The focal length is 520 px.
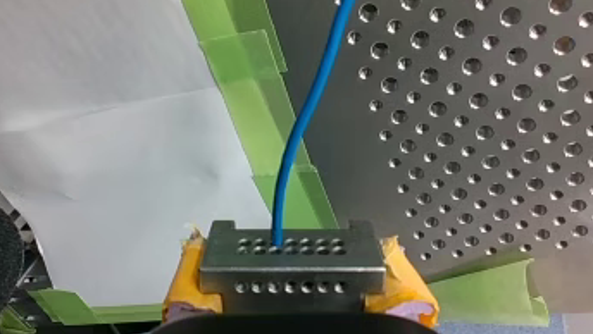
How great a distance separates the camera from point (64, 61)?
323mm

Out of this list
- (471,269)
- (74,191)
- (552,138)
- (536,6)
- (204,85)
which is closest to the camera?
(536,6)

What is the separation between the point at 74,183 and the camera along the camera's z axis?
1.307 ft

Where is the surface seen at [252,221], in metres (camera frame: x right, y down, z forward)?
(-0.031, 0.039, 0.366)

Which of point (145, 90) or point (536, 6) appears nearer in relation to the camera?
point (536, 6)

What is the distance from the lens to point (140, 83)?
0.32 meters

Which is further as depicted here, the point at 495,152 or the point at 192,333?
the point at 495,152

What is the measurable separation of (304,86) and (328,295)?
0.18 m

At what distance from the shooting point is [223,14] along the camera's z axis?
0.27 meters

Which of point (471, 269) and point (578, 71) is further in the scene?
point (471, 269)

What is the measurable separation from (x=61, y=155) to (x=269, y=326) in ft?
1.13

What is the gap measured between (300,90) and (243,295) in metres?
0.19

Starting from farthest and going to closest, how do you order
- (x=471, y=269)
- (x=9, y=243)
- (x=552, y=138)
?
(x=9, y=243) → (x=471, y=269) → (x=552, y=138)

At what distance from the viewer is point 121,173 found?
372mm

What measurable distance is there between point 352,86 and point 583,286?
203mm

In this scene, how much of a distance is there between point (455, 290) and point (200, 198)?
188 millimetres

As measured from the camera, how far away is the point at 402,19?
0.830 feet

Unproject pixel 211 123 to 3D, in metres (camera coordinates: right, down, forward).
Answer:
(-0.053, -0.027, 0.319)

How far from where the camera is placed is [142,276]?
17.64 inches

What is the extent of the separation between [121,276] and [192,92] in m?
0.23

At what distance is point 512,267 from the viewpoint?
1.100ft

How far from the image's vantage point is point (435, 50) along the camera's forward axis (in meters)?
0.26

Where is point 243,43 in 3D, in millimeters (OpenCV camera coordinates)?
(-28, -66, 279)
